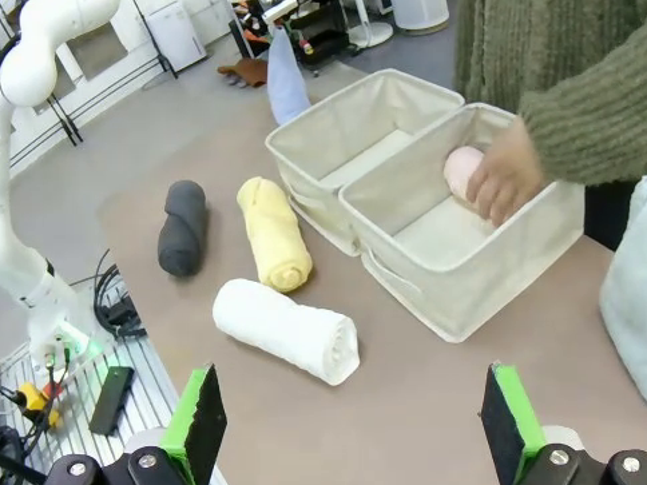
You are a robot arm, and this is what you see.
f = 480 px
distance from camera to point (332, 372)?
Close to 23.6 in.
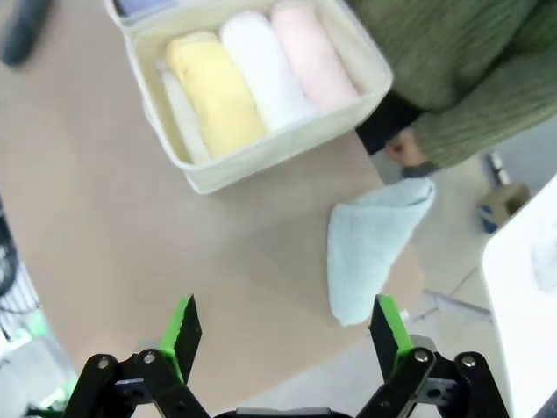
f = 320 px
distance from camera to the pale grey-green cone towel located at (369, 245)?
Close to 13.7 in.
